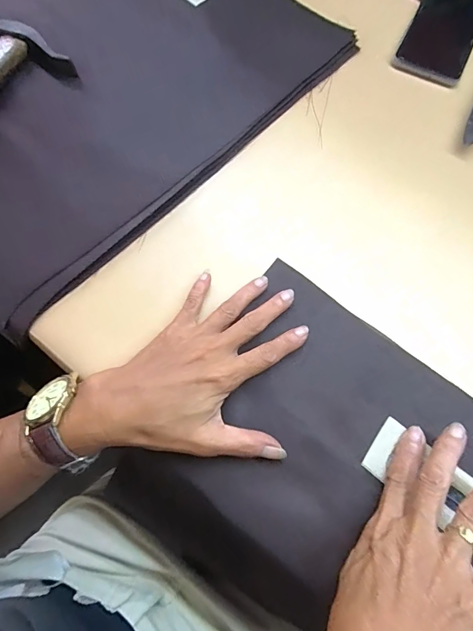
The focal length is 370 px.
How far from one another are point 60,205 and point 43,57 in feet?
0.465

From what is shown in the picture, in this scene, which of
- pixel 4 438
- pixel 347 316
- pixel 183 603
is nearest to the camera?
pixel 4 438

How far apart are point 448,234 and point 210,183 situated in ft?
0.770

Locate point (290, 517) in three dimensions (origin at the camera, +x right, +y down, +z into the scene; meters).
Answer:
(0.037, 0.136, 0.262)

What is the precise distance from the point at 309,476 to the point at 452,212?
27.6cm

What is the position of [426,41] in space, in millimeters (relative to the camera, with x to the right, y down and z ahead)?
(205, -296, 375)

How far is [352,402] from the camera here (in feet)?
0.913

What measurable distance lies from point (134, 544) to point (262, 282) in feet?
0.920

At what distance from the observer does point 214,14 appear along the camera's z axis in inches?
15.52

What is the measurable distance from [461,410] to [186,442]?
0.204 metres

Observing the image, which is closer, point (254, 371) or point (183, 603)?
point (254, 371)

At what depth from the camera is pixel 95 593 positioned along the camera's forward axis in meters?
0.313

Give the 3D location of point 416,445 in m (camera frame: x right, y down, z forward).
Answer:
(0.125, 0.090, 0.261)

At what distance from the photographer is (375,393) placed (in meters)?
0.279

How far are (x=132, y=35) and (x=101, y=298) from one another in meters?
0.309

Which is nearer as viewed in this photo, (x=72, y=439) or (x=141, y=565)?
(x=72, y=439)

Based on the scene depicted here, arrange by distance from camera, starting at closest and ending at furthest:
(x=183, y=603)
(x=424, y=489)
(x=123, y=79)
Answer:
(x=424, y=489), (x=183, y=603), (x=123, y=79)

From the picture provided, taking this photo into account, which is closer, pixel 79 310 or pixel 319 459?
pixel 319 459

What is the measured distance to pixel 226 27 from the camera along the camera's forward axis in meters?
0.406

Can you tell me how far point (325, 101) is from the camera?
0.361m

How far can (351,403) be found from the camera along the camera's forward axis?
0.278 m

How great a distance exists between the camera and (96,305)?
0.313 metres

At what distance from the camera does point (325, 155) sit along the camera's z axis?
35.2 centimetres
